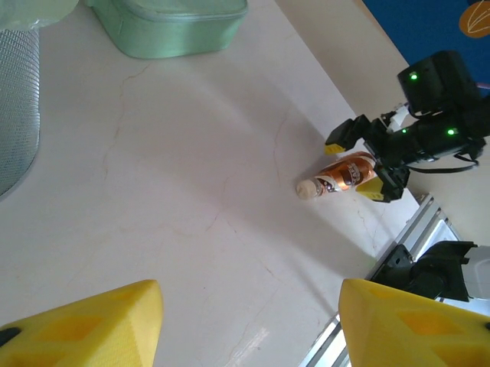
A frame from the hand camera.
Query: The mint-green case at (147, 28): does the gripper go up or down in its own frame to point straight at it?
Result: up
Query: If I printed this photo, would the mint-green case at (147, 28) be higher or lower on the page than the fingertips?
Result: higher
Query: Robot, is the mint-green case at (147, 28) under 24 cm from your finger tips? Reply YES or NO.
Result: NO
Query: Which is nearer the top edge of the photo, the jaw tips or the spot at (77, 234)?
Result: the spot at (77, 234)
